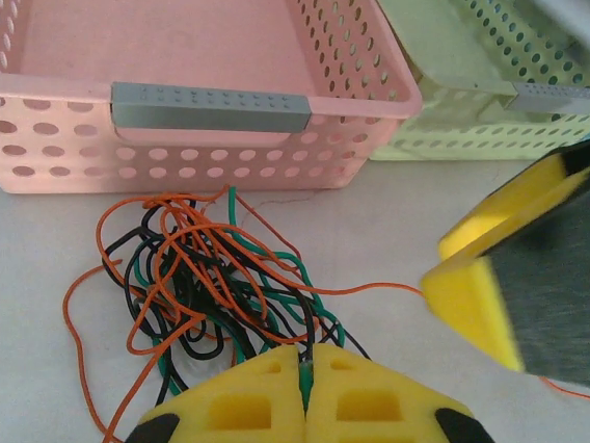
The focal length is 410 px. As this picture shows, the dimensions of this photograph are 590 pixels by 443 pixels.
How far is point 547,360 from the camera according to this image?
0.108 m

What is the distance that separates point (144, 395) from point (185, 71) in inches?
8.08

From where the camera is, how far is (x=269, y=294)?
0.198 m

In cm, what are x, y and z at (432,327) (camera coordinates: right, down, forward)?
(7.9, 6.0, 23.2)

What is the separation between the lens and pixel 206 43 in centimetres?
30.0

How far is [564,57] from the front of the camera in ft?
1.110

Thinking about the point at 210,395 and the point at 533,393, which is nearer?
the point at 210,395

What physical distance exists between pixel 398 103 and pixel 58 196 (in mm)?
178

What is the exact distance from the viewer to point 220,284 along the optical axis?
179mm

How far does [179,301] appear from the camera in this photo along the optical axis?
7.16 inches

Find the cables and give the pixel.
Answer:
[217, 268]

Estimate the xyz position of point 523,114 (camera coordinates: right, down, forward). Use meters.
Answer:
(0.150, -0.070, 0.263)

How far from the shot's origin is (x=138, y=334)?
0.188 meters

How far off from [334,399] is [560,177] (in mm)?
134

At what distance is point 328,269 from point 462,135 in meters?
0.134

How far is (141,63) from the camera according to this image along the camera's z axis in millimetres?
271

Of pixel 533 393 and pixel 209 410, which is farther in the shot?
pixel 533 393

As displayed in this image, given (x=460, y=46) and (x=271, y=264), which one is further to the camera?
(x=460, y=46)
